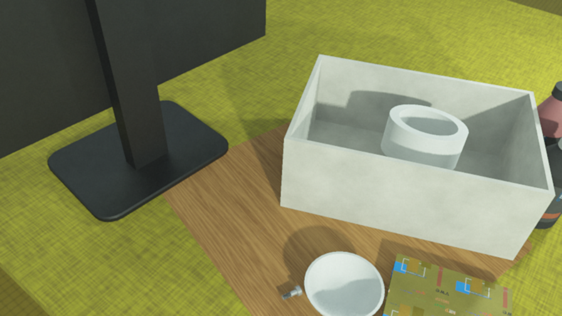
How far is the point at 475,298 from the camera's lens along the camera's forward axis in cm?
52.3

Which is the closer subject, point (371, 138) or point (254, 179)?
point (254, 179)

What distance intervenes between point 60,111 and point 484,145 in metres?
0.593

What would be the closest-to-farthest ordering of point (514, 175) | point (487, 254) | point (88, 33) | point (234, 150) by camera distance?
point (88, 33), point (487, 254), point (514, 175), point (234, 150)

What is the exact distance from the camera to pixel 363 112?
734 millimetres

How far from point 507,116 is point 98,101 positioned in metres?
0.559

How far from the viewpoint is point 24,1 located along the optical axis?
46.3 cm

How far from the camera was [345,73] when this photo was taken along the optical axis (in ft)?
2.285

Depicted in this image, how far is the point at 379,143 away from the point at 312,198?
18.4 cm

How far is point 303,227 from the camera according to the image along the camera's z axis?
60.7 cm

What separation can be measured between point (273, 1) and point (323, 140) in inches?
19.60

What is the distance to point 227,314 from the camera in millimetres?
516

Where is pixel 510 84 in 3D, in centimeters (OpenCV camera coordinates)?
(42.8, -13.7, 87.3)

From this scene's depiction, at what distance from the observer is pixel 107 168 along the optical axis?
0.657 meters

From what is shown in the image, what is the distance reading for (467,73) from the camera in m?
0.894

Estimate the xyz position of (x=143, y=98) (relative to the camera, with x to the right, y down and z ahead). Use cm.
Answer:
(-17.6, -7.6, 60.2)

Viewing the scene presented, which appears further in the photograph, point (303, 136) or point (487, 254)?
point (303, 136)

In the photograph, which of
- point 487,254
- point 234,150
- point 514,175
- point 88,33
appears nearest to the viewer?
point 88,33

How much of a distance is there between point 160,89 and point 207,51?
0.580 ft

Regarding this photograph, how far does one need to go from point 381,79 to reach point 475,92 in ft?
0.432

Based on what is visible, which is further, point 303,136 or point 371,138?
point 371,138

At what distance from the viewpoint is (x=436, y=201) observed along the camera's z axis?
552mm

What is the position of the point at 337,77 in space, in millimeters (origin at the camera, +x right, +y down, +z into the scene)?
(84, -121, 704)
